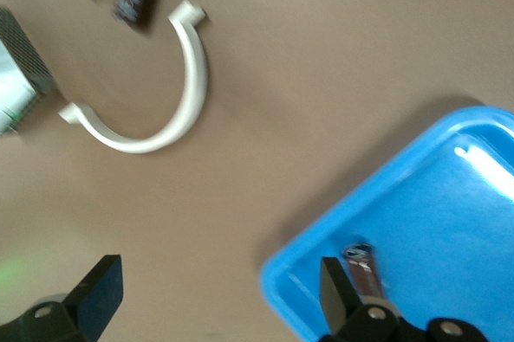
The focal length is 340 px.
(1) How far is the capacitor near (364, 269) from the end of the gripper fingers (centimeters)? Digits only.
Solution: 17.6
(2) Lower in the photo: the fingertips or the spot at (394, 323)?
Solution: the spot at (394, 323)
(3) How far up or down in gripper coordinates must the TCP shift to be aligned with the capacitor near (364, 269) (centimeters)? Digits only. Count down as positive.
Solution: 5.4
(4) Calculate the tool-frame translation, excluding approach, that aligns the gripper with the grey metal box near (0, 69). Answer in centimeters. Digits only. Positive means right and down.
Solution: [-26.1, -13.1]
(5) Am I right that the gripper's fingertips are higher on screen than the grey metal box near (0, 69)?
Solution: no
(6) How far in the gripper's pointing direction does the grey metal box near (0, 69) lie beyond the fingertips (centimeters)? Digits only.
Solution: 22.1
